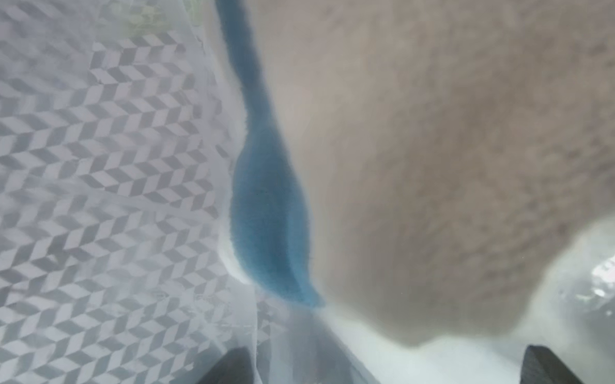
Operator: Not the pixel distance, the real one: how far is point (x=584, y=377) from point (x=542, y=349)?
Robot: 0.9 inches
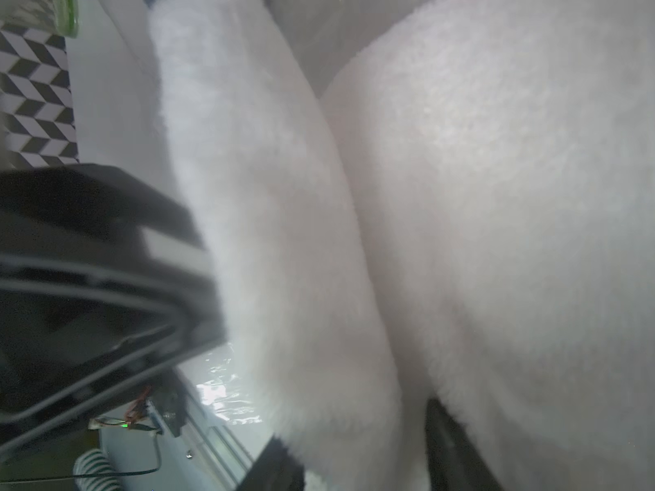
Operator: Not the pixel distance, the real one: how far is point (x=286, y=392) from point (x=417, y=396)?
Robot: 2.1 inches
